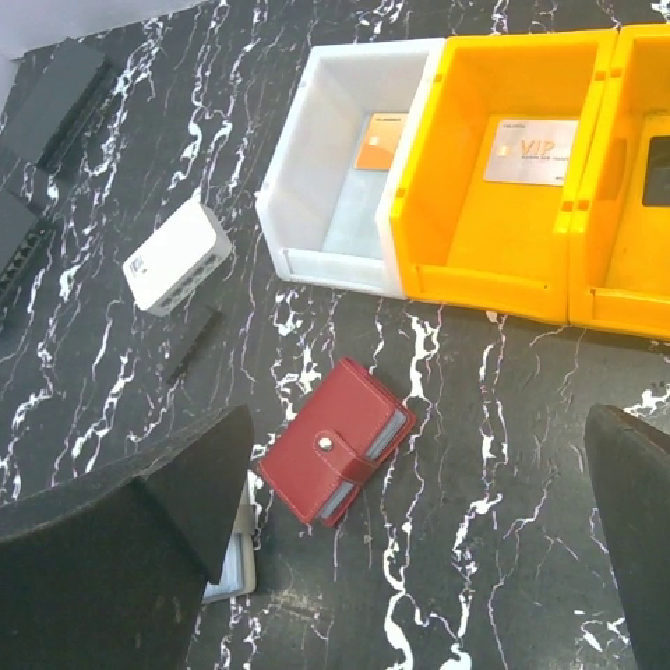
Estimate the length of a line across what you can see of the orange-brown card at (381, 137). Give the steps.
True size ≈ 5.3 cm
Edge pixels: (370, 170), (390, 113)
Size in pixels = sqrt((390 - 370)^2 + (170 - 113)^2) = 60 px
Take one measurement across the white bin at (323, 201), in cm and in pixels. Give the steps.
True size ≈ 18.6 cm
Edge pixels: (323, 284), (363, 43)
Size in pixels = sqrt((363 - 323)^2 + (284 - 43)^2) = 244 px
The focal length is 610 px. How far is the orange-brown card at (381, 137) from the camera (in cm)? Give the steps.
Distance = focal length * true size / size in pixels = 610 * 5.3 / 60 = 53.9 cm
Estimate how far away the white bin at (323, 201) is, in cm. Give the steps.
Distance = focal length * true size / size in pixels = 610 * 18.6 / 244 = 46.5 cm
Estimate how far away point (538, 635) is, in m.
0.37
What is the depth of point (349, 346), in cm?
48.1
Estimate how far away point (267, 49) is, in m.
0.63
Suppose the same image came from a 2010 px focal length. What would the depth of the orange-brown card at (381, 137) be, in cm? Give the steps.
Distance = focal length * true size / size in pixels = 2010 * 5.3 / 60 = 177.6 cm
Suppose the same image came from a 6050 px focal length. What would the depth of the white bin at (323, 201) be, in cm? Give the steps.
Distance = focal length * true size / size in pixels = 6050 * 18.6 / 244 = 461.2 cm
